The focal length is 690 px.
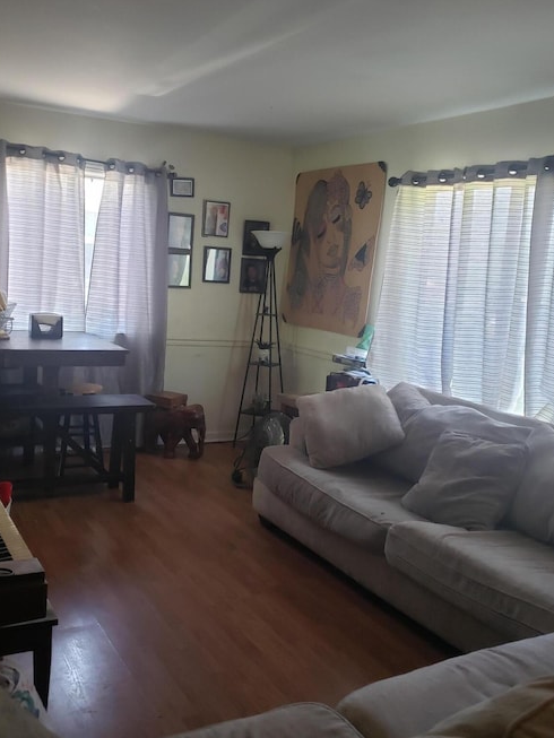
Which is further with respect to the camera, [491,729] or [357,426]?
[357,426]

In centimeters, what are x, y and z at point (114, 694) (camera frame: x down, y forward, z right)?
(110, 233, -55)

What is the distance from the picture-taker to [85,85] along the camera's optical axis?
13.0 feet

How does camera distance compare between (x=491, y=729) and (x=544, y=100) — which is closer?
(x=491, y=729)

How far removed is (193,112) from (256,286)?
1600 mm

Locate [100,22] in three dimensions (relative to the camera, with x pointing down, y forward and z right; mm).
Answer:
(-1418, 2811, -723)

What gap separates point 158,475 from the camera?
4.71 metres

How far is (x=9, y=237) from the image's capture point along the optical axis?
4.64 meters

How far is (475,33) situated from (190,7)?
1092 millimetres

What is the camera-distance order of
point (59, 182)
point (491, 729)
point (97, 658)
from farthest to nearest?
1. point (59, 182)
2. point (97, 658)
3. point (491, 729)

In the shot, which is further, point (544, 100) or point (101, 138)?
point (101, 138)

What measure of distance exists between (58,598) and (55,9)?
241 cm

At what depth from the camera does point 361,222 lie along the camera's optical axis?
4791 millimetres

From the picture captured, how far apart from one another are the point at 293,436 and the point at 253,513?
60 centimetres

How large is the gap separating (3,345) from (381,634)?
257 cm

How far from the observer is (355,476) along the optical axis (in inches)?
141

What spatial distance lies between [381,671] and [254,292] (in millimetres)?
3662

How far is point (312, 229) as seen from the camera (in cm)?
537

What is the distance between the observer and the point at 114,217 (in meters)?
4.99

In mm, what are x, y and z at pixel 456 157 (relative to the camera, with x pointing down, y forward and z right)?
(-1242, 4082, 1052)

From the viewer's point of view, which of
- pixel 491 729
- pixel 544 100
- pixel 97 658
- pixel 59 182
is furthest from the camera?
pixel 59 182

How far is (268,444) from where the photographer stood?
15.8ft

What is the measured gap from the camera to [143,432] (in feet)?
17.1
